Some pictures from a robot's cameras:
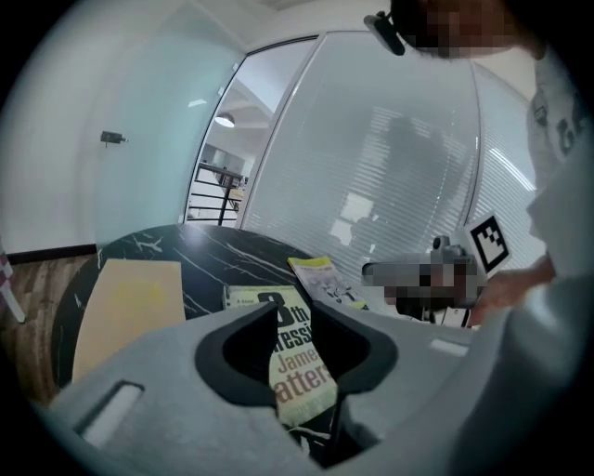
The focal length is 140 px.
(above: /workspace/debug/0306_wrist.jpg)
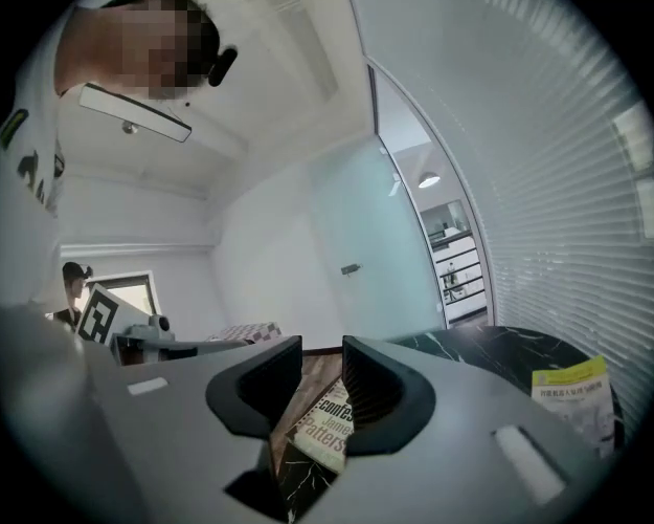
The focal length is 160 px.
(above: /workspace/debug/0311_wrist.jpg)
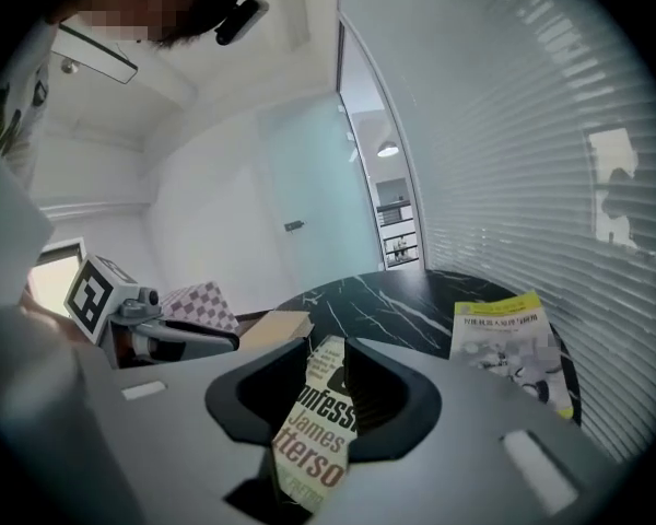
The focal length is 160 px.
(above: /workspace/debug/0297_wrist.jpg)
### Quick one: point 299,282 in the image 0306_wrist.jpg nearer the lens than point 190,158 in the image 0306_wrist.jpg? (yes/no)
Yes

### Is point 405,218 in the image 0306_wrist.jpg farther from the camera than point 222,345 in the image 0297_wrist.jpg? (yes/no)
Yes

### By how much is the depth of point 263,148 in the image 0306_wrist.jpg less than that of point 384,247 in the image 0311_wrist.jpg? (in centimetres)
76.0

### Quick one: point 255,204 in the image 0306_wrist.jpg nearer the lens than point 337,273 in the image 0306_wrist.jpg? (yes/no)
No

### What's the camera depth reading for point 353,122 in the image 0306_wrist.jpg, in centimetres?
54.5

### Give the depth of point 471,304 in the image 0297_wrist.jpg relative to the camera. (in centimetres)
29.4

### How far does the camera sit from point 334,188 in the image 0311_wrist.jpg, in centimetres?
160.2

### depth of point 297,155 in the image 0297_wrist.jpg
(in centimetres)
142.6

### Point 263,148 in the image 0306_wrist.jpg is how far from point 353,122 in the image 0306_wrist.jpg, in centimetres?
51.4

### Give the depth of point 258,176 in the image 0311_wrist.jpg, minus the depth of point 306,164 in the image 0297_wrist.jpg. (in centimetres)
50.8

